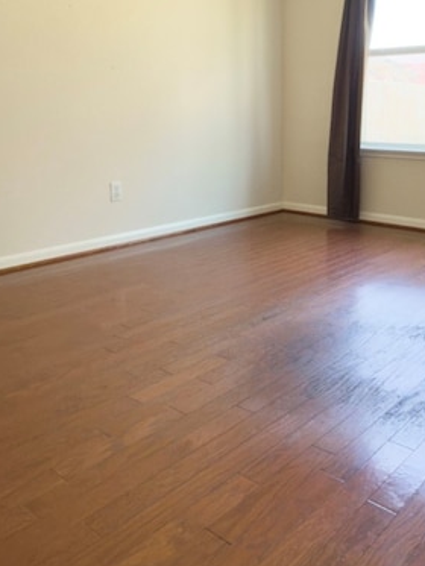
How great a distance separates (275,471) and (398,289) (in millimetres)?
1649

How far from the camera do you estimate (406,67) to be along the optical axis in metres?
3.92

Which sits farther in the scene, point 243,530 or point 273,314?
point 273,314

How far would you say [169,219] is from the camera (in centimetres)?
428

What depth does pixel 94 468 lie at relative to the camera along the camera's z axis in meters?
1.68

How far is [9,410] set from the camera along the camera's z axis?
2002mm

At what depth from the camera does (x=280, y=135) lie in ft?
16.2

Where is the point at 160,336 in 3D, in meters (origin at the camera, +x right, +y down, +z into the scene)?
(-0.21, 0.20, 2.48)

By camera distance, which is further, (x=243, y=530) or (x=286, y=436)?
(x=286, y=436)

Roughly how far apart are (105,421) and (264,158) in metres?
3.45

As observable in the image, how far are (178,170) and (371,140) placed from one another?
1.68 meters

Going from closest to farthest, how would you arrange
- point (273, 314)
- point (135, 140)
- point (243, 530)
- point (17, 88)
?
1. point (243, 530)
2. point (273, 314)
3. point (17, 88)
4. point (135, 140)

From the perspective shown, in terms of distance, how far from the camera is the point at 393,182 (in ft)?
13.9

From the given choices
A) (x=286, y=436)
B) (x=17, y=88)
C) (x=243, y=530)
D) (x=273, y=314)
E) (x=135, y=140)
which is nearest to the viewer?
(x=243, y=530)

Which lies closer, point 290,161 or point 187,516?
point 187,516

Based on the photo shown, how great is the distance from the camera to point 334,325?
8.20 ft

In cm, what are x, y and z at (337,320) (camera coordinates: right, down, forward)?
(60, 16, 254)

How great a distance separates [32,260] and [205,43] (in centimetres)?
211

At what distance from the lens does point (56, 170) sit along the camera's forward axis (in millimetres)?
3580

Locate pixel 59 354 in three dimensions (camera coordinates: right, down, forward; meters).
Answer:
(-0.59, 0.24, 2.38)

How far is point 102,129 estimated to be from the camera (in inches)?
146

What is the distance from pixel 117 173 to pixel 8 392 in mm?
2103

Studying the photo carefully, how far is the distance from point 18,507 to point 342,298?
1763mm
